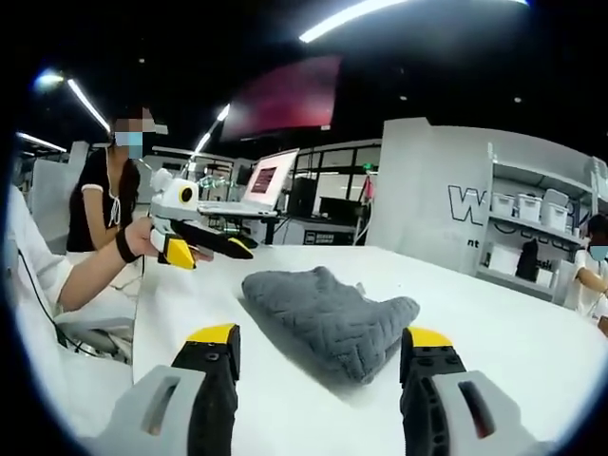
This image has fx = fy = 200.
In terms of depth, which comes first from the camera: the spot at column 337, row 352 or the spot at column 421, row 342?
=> The spot at column 421, row 342, it seems.
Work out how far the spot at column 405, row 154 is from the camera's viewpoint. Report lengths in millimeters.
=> Somewhere near 2528 mm.
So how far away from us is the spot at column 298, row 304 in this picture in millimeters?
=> Estimated at 236 mm.
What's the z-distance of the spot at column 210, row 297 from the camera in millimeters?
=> Around 296 mm.
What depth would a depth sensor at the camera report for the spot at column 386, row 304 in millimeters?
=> Around 239 mm.
